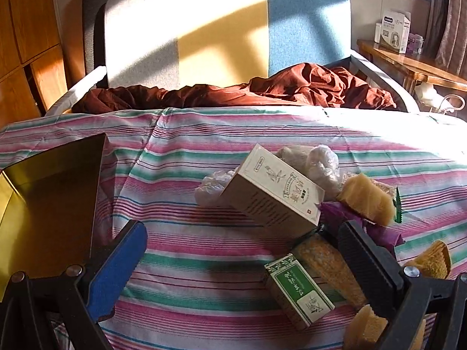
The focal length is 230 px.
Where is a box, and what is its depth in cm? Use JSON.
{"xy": [281, 199], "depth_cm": 22.0}
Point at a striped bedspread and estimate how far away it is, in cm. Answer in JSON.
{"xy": [197, 312], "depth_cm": 18.4}
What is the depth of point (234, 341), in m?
0.161
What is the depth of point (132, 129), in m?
0.433
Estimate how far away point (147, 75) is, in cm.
95.6
